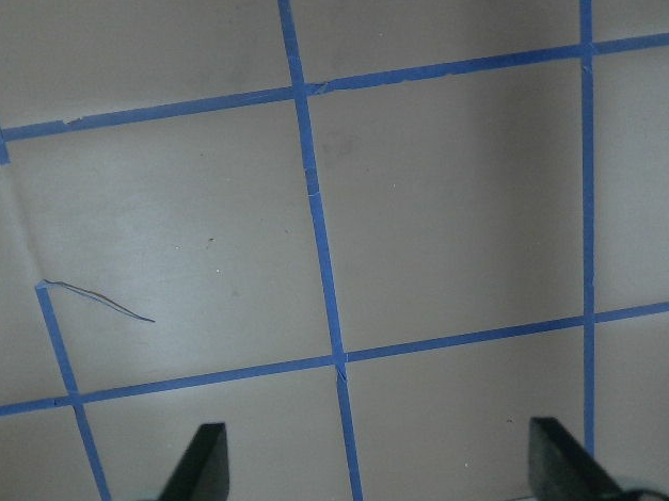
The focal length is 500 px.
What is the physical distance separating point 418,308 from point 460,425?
0.133 m

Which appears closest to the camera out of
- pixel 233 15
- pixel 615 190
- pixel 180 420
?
pixel 233 15

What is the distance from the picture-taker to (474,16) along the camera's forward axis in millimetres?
395

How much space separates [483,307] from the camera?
459mm

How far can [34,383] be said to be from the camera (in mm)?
454

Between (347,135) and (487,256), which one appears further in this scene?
(487,256)

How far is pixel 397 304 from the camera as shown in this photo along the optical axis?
0.453m

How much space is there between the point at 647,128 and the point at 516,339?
8.56 inches

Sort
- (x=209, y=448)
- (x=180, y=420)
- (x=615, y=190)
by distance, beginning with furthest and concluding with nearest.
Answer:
(x=180, y=420) → (x=615, y=190) → (x=209, y=448)

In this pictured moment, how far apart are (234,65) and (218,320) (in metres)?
0.218

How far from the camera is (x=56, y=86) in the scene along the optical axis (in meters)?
0.392

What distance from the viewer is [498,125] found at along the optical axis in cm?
41.8

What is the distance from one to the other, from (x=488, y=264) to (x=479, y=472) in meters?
0.221

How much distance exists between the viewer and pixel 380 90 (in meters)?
0.406

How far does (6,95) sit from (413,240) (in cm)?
35.1

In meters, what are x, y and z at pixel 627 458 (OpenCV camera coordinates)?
(0.304, 0.217, 0.509)

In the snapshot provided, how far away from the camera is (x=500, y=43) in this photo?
1.317 feet

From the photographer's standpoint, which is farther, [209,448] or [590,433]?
[590,433]

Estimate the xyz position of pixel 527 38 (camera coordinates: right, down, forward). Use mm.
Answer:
(157, -172, 401)

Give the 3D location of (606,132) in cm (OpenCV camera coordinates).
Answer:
(23.4, -10.1, 42.4)

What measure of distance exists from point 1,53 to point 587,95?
0.472 meters

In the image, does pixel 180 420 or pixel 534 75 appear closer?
pixel 534 75

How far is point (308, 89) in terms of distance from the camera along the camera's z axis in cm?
40.3
